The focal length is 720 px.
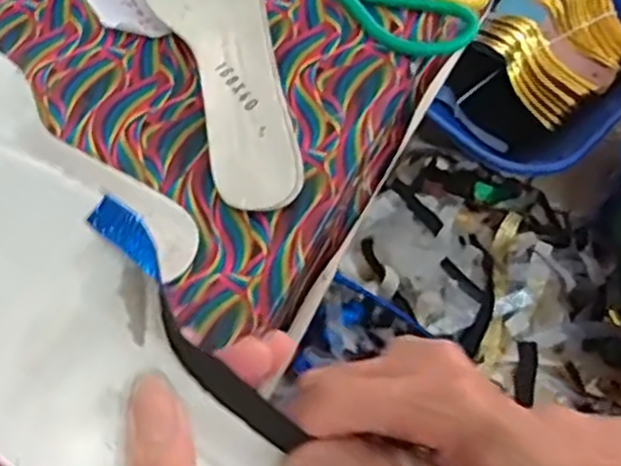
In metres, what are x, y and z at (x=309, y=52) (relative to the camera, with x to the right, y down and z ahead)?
(-0.002, -0.131, 0.515)

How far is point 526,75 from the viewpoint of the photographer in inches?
47.66

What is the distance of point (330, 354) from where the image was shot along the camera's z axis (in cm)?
108.2

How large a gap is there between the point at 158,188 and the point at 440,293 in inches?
30.86

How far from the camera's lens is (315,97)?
50.2cm

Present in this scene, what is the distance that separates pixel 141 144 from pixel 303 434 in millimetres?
259

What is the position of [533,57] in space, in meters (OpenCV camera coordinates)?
(0.356, -0.292, 1.218)

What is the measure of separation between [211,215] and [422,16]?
22.5 centimetres

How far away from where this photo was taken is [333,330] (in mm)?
1107

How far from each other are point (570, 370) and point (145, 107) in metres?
0.89

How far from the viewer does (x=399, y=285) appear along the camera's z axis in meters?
1.17

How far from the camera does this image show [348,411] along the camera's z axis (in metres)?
0.28

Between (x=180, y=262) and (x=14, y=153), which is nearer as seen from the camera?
(x=14, y=153)

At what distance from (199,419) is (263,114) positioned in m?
0.25

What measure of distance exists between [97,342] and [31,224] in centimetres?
6.1

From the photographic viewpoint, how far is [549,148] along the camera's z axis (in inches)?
47.19

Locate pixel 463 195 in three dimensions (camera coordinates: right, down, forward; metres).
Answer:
(0.240, -0.068, 1.228)

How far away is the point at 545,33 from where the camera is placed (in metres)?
1.25

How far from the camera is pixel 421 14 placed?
0.54m
